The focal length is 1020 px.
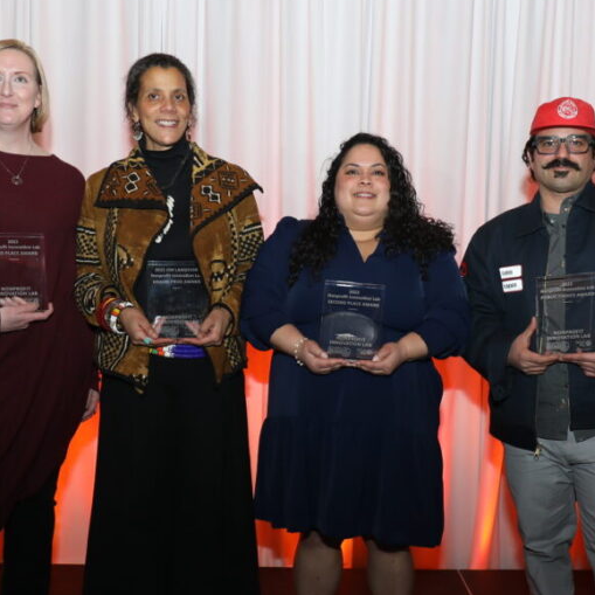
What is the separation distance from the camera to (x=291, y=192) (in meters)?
3.99

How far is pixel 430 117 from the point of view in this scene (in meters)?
3.97

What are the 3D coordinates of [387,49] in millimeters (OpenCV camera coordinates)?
(345, -934, 3943)

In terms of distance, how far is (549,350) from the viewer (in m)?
2.47

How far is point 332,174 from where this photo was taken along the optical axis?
9.10 ft

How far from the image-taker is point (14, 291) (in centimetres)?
271

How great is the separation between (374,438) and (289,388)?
266 mm

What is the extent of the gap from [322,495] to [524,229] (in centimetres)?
88

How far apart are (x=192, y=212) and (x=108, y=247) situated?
24cm

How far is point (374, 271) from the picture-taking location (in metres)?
2.72

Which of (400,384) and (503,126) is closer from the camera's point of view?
(400,384)

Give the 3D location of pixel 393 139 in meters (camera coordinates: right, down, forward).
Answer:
(0.37, -0.60, 3.99)

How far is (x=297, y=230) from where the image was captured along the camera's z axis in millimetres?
2830

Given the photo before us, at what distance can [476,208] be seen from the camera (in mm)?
4008

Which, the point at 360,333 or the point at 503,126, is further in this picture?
the point at 503,126

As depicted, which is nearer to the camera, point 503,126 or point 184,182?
point 184,182

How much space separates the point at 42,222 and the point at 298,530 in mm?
1075

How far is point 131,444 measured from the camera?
2.73 meters

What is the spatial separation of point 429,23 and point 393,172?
4.57 ft

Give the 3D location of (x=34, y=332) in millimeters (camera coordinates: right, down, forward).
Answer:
(-700, 97, 2773)

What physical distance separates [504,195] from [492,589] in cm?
152
